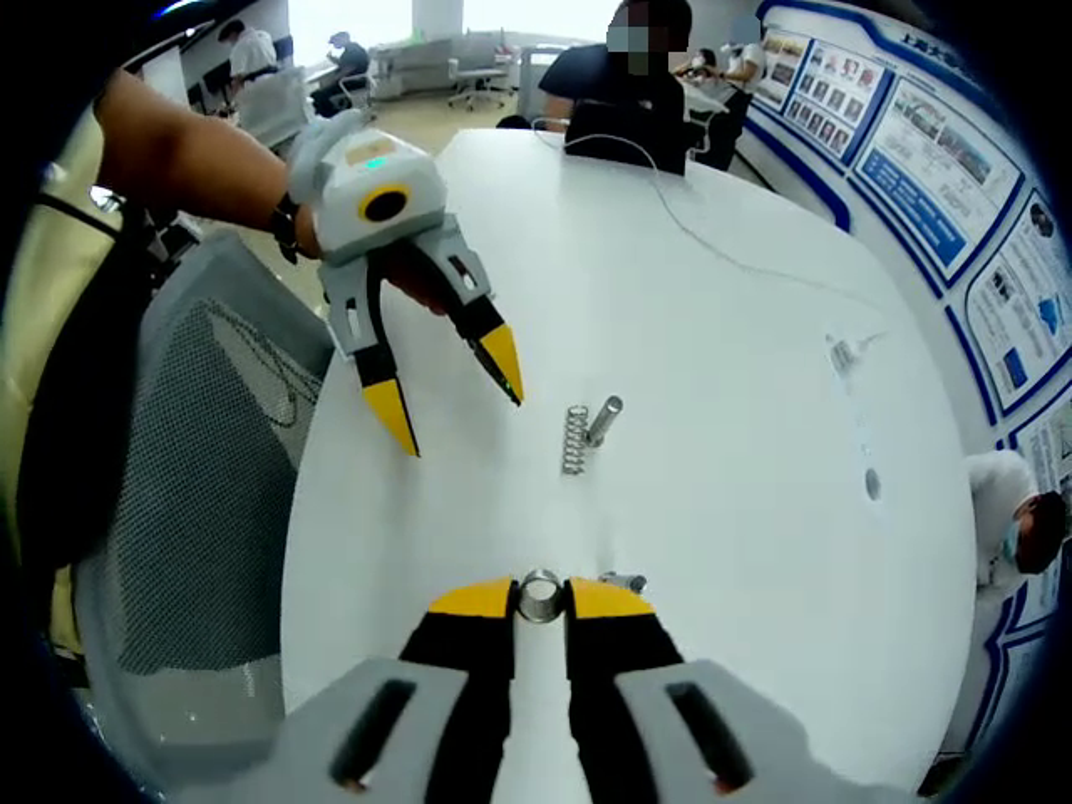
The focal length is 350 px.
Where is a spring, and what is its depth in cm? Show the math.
Pixel: (575, 448)
Edge pixels: (572, 475), (577, 406)
Span in pixels = √((577 − 572)² + (475 − 406)²) = 69 px
Real span ≈ 5.4 cm
Distance = focal length × real span ÷ span in pixels = 350 × 5.4 ÷ 69 = 27.4 cm
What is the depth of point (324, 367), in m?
0.287
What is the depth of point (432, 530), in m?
0.229
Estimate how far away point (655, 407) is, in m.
0.289
